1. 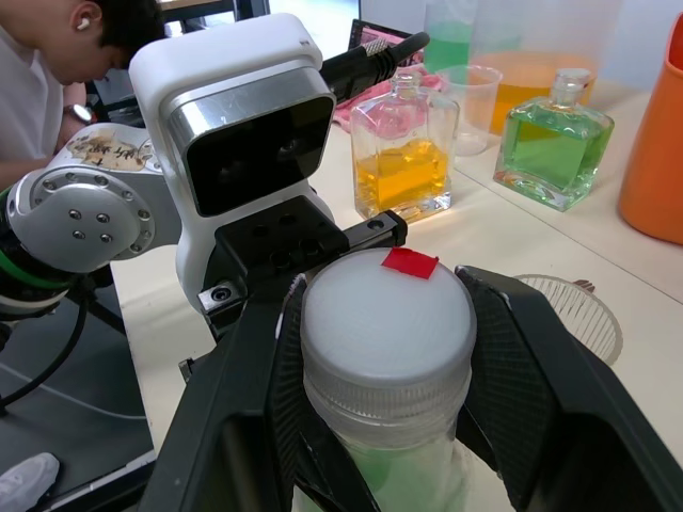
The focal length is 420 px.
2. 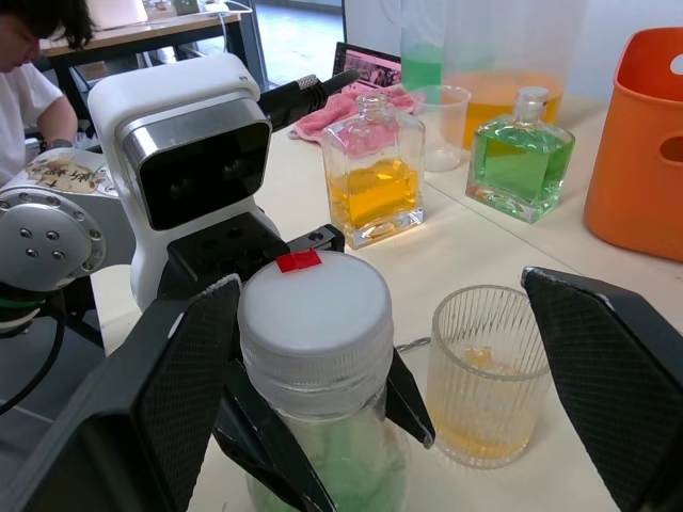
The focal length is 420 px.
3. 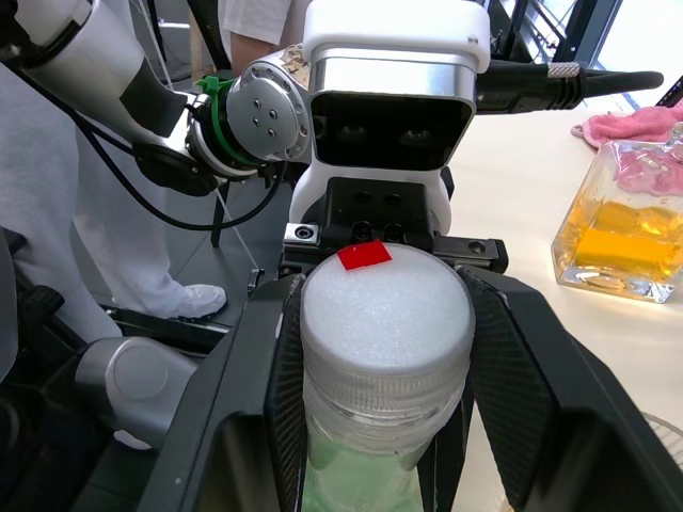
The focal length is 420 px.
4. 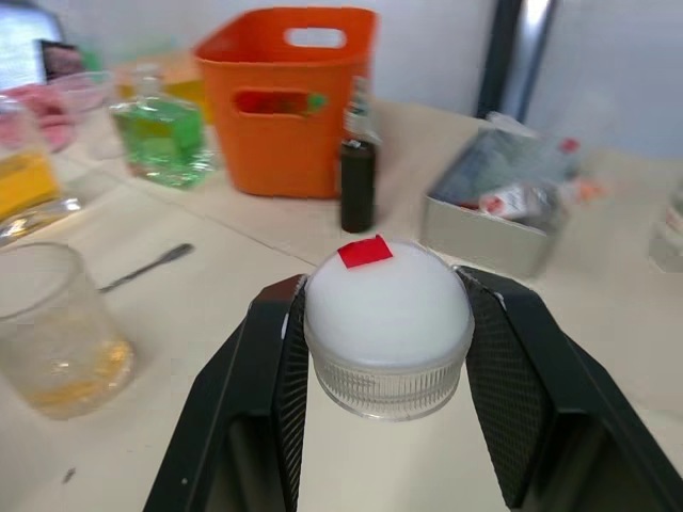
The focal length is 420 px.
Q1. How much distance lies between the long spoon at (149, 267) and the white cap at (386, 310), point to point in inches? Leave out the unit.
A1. 14.0

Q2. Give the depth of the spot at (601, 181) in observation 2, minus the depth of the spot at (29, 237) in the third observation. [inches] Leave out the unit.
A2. -7.1

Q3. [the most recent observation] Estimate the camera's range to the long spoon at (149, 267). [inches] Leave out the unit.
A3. 15.2

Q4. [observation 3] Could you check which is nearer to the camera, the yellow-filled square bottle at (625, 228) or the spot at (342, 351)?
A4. spot at (342, 351)

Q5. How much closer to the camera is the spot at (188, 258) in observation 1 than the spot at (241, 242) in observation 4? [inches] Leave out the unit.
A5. 10.6

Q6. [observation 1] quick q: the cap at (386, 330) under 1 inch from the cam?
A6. no

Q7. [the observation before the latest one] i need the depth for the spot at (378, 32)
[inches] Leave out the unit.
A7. 3.6

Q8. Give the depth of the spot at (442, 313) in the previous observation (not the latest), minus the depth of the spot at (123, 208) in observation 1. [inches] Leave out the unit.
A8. -4.5

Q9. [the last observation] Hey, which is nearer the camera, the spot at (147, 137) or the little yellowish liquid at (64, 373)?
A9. little yellowish liquid at (64, 373)

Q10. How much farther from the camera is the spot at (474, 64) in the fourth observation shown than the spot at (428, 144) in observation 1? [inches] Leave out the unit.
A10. 14.5

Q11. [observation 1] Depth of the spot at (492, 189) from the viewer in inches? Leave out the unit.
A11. 18.8

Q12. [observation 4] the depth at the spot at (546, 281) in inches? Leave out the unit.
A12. 14.2

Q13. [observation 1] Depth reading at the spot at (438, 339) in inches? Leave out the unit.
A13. 3.1

